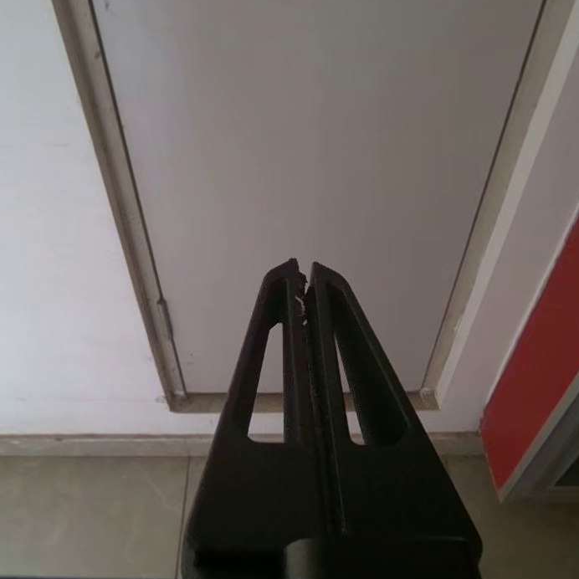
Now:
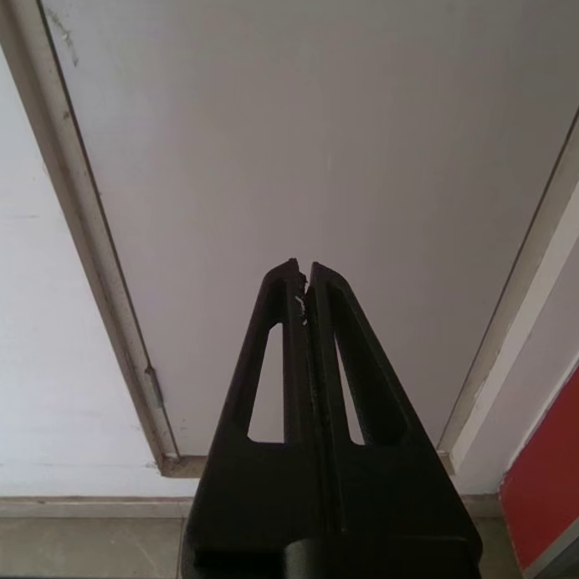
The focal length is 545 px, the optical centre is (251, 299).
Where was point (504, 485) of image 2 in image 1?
[484, 418]
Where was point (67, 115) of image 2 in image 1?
[98, 55]
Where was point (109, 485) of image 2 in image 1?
[121, 422]
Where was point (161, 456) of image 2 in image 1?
[169, 392]
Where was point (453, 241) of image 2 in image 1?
[428, 173]
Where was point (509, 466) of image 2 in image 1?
[487, 400]
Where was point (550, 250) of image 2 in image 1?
[512, 181]
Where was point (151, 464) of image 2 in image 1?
[160, 399]
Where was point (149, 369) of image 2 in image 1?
[161, 300]
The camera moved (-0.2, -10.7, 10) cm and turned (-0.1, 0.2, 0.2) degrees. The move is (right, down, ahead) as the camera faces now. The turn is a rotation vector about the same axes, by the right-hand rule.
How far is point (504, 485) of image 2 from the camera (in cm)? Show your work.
Match in image 1: (484, 418)
Lens distortion: small
With the camera's turn undone = (484, 418) rotated by (0.1, -0.2, -0.2) degrees = (482, 416)
Disparity in y = 416 − 485 = -69 px
Pixels from centre = 416 − 299 = 117 px
Depth = (focal length × move down − pixels from centre × move ahead) ÷ disparity = (545 × (-10.7) − 117 × 10) ÷ (-69) = (-5831.5 − 1170) ÷ (-69) = -7001.5 ÷ (-69) = 101.5 cm
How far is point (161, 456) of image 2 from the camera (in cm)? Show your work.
Match in image 1: (169, 392)
Lens distortion: small
With the camera's turn undone = (169, 392) rotated by (0.1, -0.2, -0.2) degrees = (167, 391)
Disparity in y = 391 − 456 = -65 px
Pixels from centre = 391 − 299 = 92 px
Depth = (focal length × move down − pixels from centre × move ahead) ÷ disparity = (545 × (-10.7) − 92 × 10) ÷ (-65) = (-5831.5 − 920) ÷ (-65) = -6751.5 ÷ (-65) = 103.9 cm
